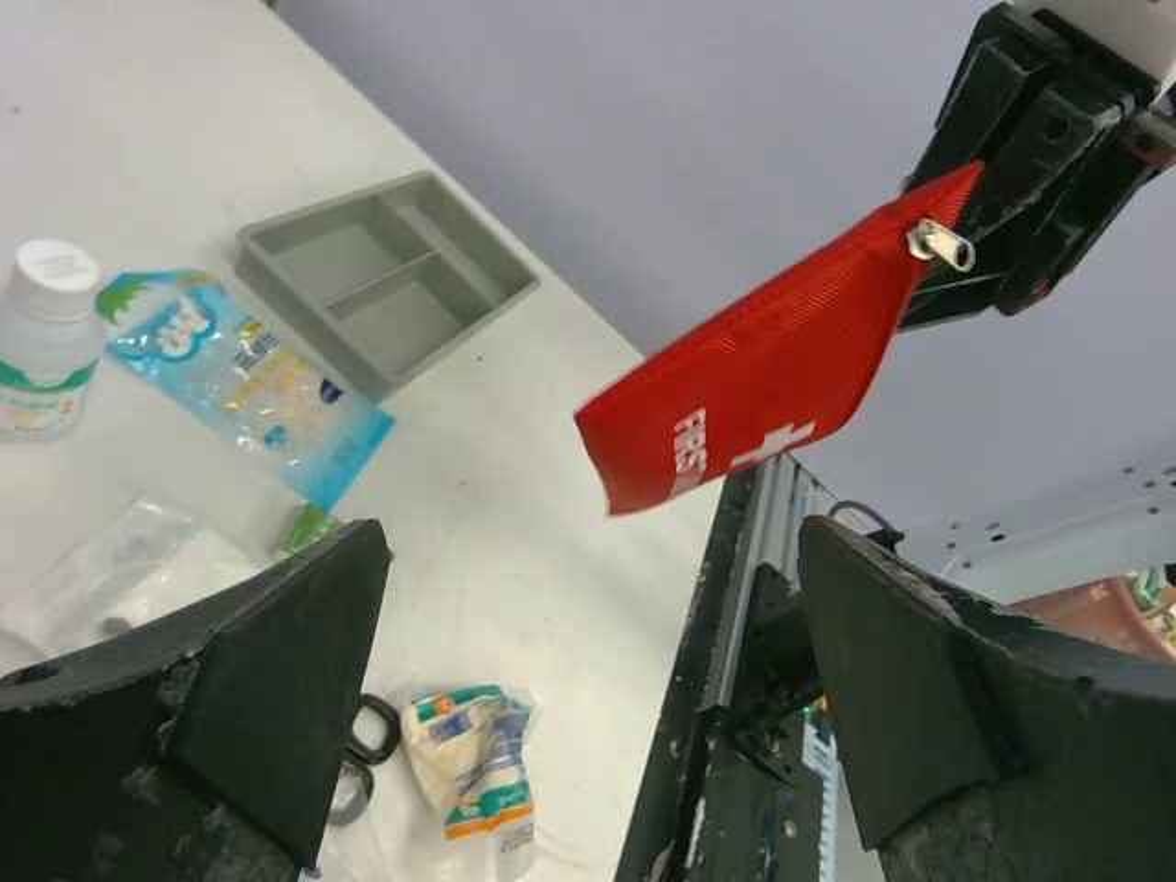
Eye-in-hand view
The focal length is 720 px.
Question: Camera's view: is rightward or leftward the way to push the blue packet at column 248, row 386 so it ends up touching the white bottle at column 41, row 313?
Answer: Leftward.

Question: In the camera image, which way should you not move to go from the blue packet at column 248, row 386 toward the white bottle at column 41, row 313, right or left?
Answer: Right.

